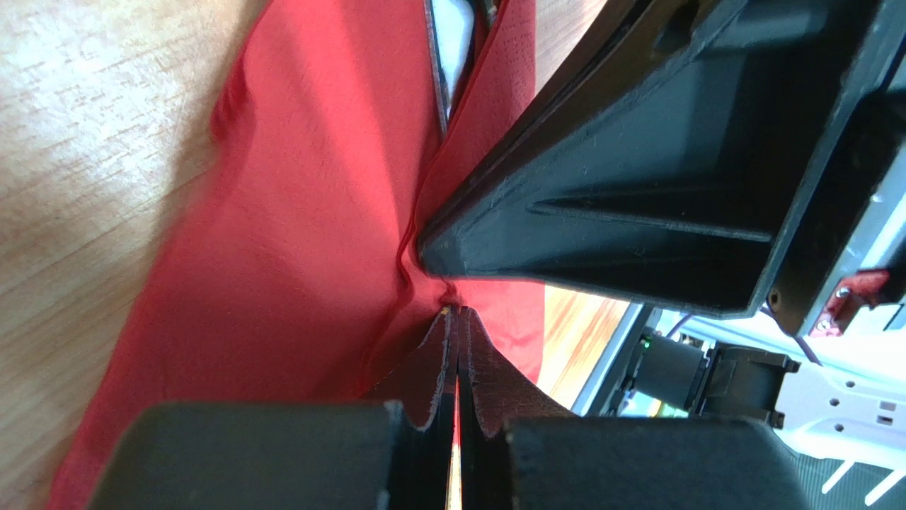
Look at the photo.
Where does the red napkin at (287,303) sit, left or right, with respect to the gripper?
Left.
